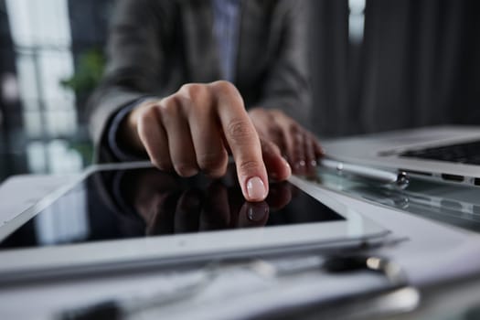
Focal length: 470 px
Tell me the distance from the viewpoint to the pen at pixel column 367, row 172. 22 inches
